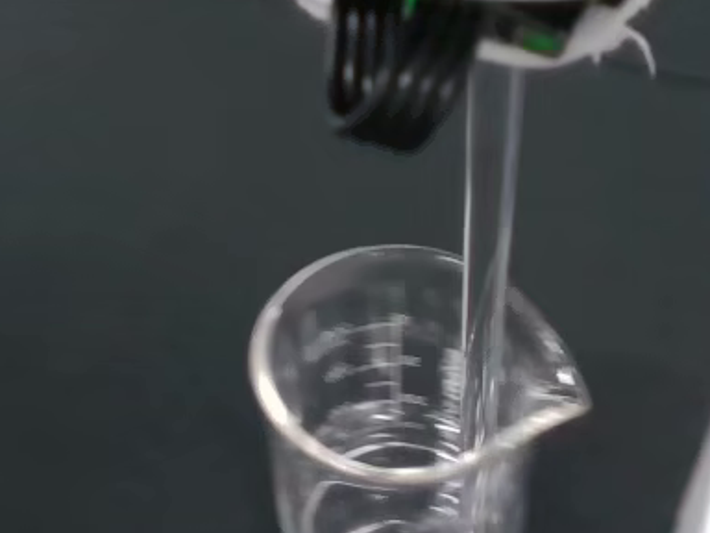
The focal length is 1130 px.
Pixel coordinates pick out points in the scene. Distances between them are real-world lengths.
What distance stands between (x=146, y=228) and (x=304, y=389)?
0.15 meters

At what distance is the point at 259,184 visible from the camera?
43.4 cm

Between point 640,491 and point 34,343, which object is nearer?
point 640,491

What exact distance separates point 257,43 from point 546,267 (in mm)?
175

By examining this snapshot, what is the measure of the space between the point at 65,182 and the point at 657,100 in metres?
0.24

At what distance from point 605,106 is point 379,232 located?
0.386 feet

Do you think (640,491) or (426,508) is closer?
(426,508)

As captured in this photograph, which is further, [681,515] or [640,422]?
[640,422]

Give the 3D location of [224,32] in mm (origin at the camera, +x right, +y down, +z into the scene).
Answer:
(-58, -104, 501)

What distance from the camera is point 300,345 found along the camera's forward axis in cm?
27.9

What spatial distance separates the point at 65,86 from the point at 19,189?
0.06m

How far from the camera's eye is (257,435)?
0.35 metres

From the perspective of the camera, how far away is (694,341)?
14.93 inches

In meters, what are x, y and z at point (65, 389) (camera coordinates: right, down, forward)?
(-0.094, 0.040, 0.368)

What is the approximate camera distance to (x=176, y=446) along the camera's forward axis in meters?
0.35

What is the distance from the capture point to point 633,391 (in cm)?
36.6

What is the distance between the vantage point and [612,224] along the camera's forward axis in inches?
16.43

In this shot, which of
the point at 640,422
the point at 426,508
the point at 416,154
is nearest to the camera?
the point at 426,508

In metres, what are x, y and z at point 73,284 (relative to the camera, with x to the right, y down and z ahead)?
(-0.100, 0.006, 0.400)

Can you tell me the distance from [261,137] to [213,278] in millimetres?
77

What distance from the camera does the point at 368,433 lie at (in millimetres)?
325

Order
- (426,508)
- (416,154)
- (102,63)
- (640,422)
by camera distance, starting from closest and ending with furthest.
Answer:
(426,508) → (640,422) → (416,154) → (102,63)

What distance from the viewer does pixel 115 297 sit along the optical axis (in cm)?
39.5
